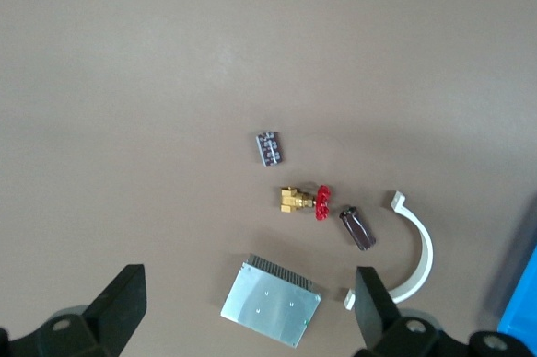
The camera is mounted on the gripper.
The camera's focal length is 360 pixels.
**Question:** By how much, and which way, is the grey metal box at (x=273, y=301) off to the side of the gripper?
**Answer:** right: 1.0 cm

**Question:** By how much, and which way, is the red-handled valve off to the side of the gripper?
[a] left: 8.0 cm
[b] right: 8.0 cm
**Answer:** [b] right: 8.0 cm

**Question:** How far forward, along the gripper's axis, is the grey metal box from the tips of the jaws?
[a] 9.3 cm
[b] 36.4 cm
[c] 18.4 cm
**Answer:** [b] 36.4 cm

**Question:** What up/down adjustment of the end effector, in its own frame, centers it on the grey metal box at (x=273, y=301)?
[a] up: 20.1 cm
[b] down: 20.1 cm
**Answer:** [b] down: 20.1 cm

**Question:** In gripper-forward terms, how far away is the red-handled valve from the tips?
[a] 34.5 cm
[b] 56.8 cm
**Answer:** [a] 34.5 cm

